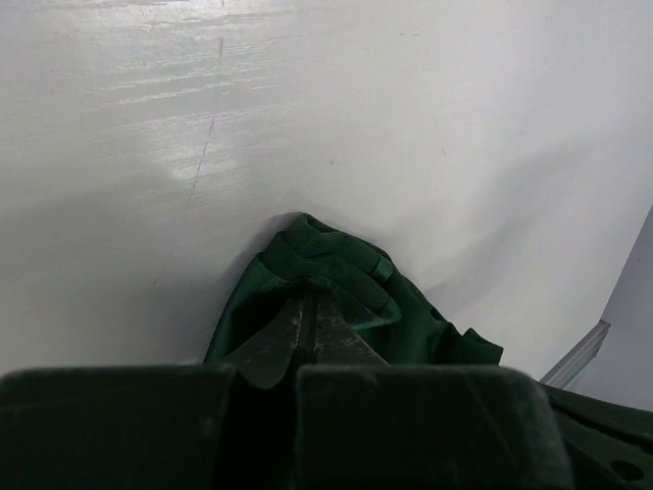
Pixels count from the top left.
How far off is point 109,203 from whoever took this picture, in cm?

around 9.8 cm

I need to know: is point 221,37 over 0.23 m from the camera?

no

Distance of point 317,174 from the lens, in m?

around 0.135 m

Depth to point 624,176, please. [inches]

around 14.1 in

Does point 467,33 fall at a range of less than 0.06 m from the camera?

no

